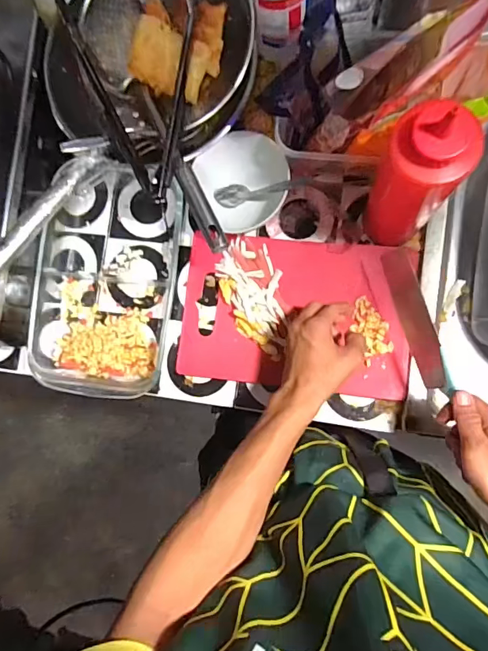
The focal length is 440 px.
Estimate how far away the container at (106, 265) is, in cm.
56.1
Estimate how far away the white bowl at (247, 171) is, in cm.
54.6
